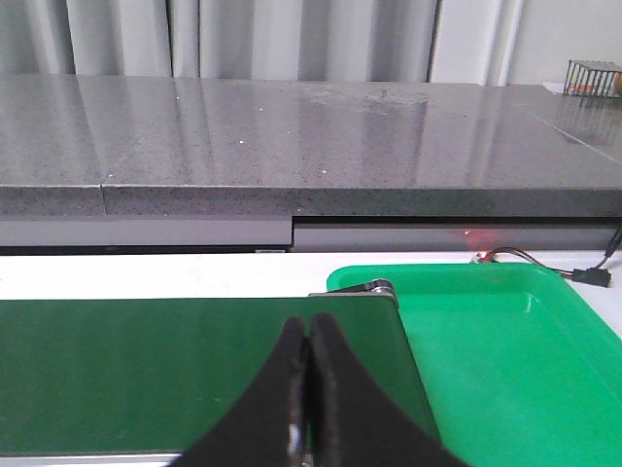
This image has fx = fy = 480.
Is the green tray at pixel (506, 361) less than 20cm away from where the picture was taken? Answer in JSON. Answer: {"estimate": false}
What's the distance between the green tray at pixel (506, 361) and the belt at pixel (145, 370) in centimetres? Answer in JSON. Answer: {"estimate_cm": 32.0}
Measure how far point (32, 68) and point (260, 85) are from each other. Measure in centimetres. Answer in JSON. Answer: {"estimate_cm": 51.3}
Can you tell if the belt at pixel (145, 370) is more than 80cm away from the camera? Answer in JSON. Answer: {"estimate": false}
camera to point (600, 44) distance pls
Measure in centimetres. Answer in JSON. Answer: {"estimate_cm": 111.6}
